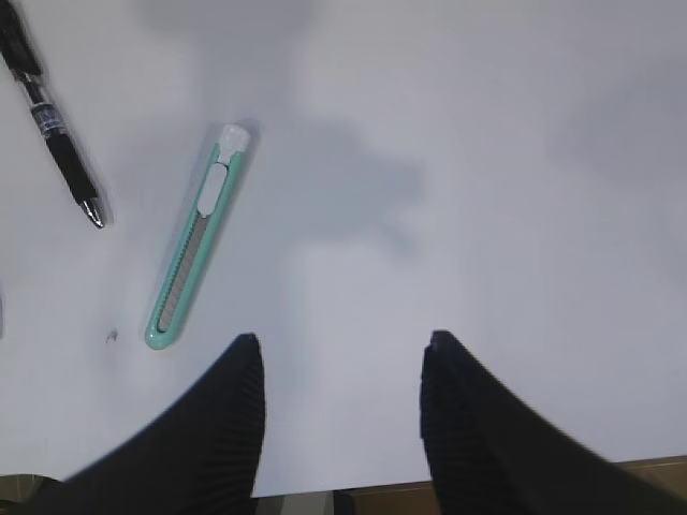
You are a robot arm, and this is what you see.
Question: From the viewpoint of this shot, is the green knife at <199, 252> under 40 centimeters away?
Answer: yes

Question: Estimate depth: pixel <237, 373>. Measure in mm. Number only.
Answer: 96

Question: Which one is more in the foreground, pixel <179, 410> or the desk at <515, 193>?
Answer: pixel <179, 410>

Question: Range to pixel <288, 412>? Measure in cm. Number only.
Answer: 29.5

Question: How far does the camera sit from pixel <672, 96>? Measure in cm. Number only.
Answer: 29.1

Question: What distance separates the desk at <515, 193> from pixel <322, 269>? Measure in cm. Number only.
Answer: 11.5

